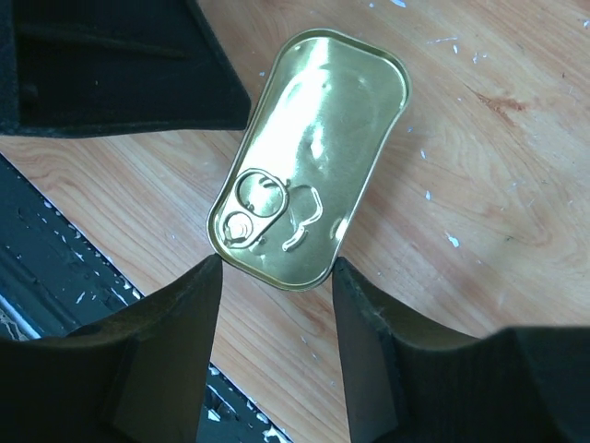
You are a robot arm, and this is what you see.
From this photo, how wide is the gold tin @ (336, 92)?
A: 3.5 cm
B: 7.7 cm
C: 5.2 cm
C: 5.2 cm
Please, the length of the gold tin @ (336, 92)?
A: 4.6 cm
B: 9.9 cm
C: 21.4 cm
B: 9.9 cm
